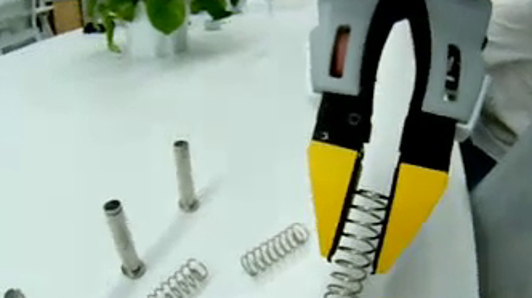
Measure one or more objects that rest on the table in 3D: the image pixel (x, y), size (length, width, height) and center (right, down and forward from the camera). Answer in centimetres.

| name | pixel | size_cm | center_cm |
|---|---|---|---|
| metal pin | [132, 265] | [1.2, 1.0, 5.8] | [-8.8, 6.0, 19.6] |

